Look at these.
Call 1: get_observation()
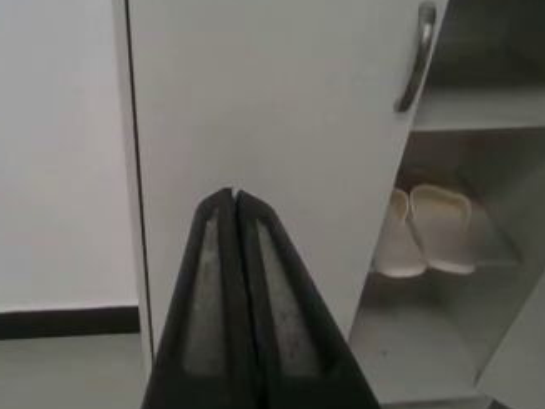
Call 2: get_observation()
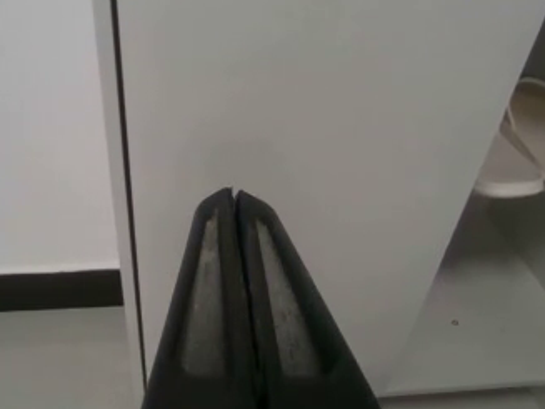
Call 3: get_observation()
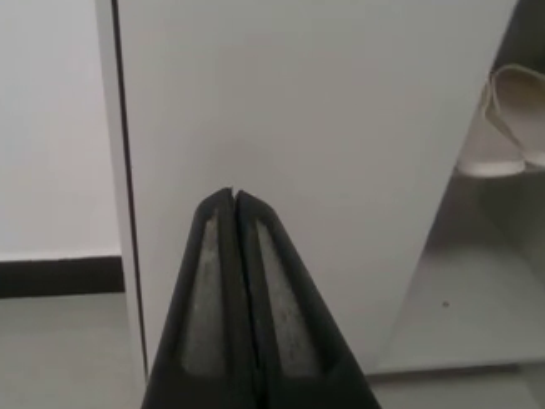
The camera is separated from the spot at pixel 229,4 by 34.6cm.
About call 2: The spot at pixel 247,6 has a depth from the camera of 31.9cm.
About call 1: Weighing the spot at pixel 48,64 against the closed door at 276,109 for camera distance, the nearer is the closed door at 276,109.
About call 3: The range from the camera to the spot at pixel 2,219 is 77.0cm.
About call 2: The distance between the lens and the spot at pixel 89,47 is 61.7cm.
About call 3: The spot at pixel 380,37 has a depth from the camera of 38.9cm.
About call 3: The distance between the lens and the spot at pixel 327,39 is 37.9cm.
